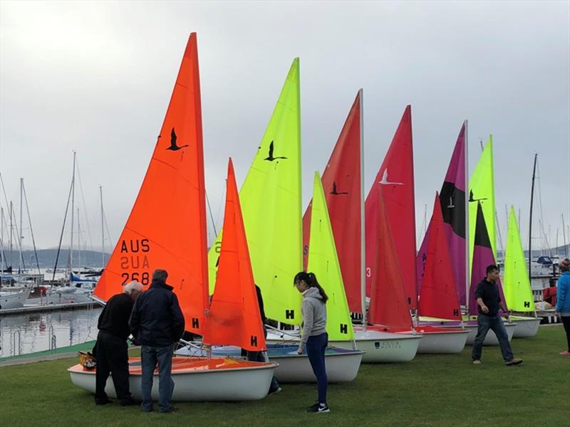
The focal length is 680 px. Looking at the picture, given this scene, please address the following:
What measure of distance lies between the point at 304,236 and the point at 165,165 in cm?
578

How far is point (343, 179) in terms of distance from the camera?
1380cm

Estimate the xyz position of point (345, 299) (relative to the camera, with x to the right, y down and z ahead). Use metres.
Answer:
(0.92, 1.32, 10.38)

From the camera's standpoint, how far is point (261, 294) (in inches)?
445

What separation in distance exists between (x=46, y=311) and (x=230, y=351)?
3800 centimetres

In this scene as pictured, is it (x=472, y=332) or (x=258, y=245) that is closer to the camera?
(x=258, y=245)

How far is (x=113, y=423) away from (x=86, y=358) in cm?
172

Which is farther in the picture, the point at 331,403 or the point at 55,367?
the point at 55,367

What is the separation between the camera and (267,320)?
46.2ft

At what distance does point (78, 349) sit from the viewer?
16281 mm

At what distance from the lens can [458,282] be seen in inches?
649

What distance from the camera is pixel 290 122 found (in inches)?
475

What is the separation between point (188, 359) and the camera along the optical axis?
9.15m

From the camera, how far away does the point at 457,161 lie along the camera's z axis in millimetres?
17188

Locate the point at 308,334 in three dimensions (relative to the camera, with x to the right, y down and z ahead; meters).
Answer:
(0.28, 1.40, 7.81)

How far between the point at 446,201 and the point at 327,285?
290 inches

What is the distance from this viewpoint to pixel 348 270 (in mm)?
13648

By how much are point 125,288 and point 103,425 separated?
200 centimetres

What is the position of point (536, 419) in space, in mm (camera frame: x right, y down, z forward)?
(2665, 2183, 7152)

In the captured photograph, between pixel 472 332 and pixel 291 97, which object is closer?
pixel 291 97

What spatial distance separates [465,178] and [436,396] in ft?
30.3

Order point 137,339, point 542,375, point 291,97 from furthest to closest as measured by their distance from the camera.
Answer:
point 291,97
point 542,375
point 137,339

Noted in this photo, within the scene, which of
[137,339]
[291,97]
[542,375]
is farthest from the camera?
[291,97]
